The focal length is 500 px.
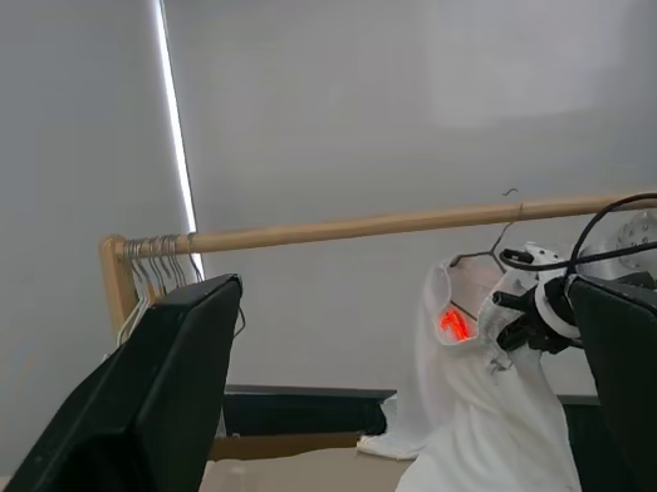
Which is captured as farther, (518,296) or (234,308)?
(518,296)

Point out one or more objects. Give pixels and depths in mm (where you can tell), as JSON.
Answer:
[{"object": "thin wire hanger", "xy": [483, 254]}, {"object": "wooden rail", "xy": [395, 226], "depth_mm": 756}]

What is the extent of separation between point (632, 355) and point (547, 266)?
40.9cm

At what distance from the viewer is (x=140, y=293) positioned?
3.091 feet

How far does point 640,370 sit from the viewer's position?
3.12 inches

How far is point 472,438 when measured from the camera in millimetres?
630

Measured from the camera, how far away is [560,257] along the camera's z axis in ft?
1.58

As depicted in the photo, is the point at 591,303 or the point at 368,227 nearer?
the point at 591,303

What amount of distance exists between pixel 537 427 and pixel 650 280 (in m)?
0.26

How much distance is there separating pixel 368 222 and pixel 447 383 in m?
0.27

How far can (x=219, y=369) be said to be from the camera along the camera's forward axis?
9.3 cm

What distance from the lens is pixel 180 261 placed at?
92.9cm

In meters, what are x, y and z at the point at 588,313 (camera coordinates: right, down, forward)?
(0.054, 0.014, 0.100)

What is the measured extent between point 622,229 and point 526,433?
0.28 metres

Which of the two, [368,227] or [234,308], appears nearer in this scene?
[234,308]

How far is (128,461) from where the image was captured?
0.209ft

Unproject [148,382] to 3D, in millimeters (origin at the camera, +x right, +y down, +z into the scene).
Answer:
(-24, 18, 67)

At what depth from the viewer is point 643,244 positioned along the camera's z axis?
15.41 inches
